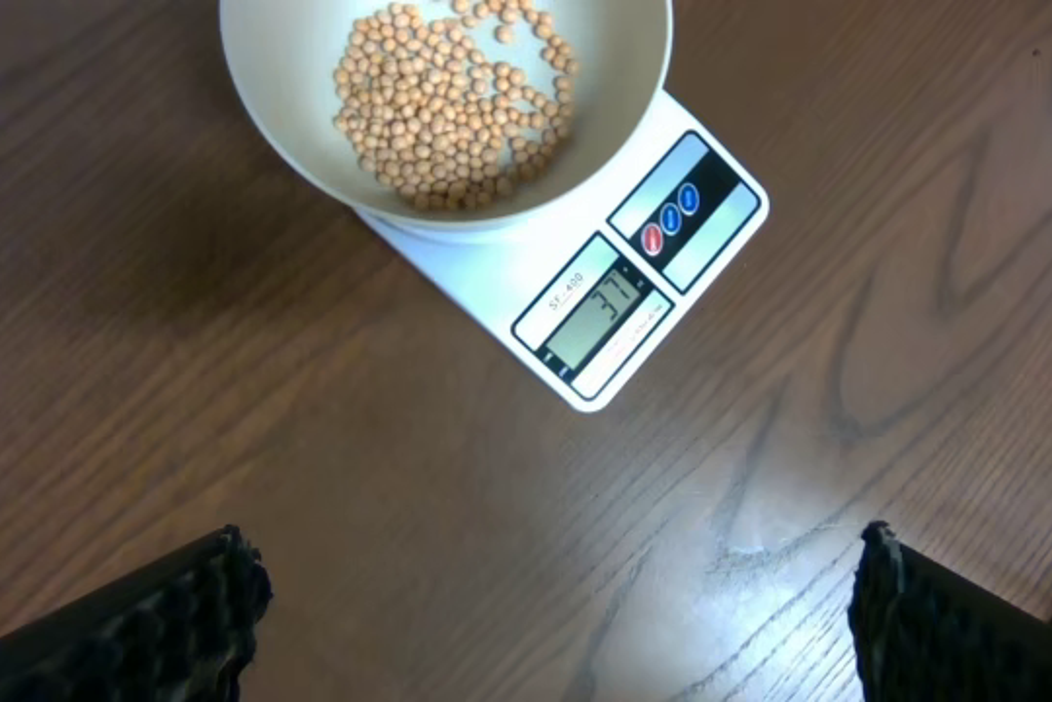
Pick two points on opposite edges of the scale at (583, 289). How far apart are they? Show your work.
Physical span ≈ 15.1 cm
Edge pixels: (474, 319), (671, 98)
Apparent span = √((671 - 474)² + (319 - 98)²) = 296 px
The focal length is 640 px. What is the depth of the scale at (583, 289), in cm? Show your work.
Depth = focal length × physical span / apparent span = 640 × 15.1 / 296 = 32.6 cm
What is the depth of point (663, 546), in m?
0.329
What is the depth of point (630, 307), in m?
0.319
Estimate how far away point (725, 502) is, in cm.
33.3
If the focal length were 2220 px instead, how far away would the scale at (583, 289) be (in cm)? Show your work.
Depth = focal length × physical span / apparent span = 2220 × 15.1 / 296 = 113.2 cm
